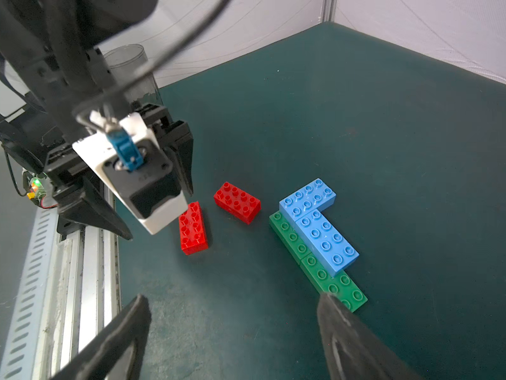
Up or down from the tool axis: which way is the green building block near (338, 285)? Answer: down
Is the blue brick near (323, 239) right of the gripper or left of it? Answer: right
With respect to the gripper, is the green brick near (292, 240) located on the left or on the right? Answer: right
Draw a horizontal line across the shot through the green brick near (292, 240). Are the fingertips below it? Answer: Yes
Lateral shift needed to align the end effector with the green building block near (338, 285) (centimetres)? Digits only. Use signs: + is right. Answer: 12
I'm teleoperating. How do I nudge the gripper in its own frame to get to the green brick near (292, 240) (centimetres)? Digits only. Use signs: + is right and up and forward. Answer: (8, -8, 15)
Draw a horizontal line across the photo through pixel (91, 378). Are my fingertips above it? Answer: Yes
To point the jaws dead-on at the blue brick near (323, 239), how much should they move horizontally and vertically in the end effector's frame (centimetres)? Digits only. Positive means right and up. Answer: (11, -7)
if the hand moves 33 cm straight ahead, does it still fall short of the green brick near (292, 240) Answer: No
